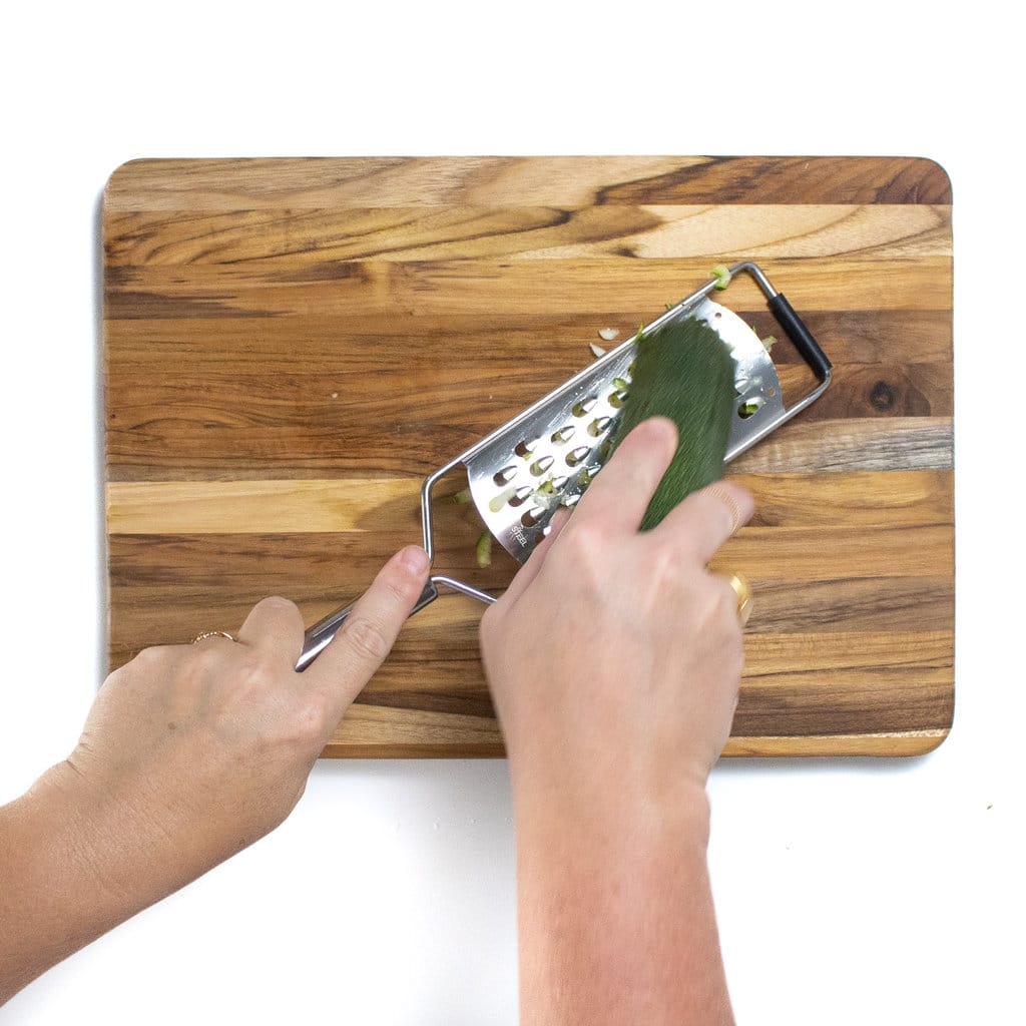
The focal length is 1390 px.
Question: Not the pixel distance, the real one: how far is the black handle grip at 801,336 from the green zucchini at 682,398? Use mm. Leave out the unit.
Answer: 67

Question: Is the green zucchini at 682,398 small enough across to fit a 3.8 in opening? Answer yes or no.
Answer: Yes.

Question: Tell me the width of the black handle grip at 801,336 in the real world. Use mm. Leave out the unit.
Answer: 9

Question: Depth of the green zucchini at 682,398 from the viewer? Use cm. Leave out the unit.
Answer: 57.7

